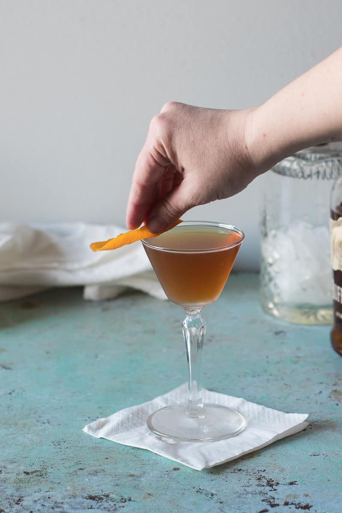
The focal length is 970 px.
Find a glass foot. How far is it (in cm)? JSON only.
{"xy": [196, 423], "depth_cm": 73.3}
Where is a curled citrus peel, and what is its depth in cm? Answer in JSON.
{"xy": [127, 238], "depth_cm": 71.9}
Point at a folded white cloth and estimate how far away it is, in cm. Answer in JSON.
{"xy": [198, 452], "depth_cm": 69.5}
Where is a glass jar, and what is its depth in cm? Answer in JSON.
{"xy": [298, 236], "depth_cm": 93.4}
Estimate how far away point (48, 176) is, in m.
1.078
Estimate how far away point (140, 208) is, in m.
0.726
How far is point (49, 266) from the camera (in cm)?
102.4
